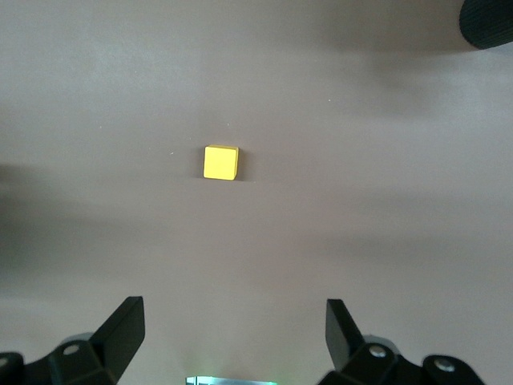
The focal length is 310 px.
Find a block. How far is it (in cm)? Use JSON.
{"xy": [220, 163], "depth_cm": 49.5}
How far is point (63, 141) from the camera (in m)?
0.545
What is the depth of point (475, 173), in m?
0.536
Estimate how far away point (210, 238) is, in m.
0.582
